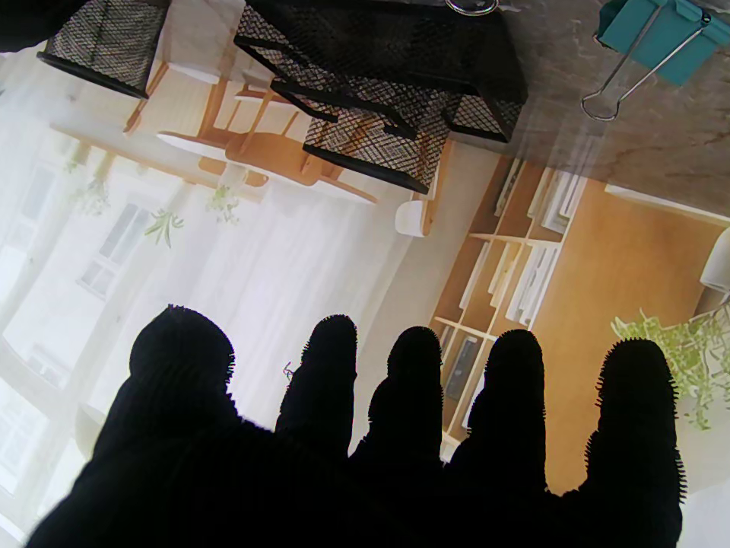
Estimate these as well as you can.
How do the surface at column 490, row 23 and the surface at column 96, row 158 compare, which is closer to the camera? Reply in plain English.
The closer one is the surface at column 490, row 23.
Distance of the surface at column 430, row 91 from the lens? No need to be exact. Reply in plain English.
It's about 27 cm away.
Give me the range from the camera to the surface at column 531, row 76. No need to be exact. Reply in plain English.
That's 29 cm.
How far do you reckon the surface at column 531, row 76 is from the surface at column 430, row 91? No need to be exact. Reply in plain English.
8 cm or so.
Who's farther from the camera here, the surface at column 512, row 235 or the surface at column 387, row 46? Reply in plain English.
the surface at column 512, row 235
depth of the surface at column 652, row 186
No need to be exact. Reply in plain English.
The depth is 42 cm.
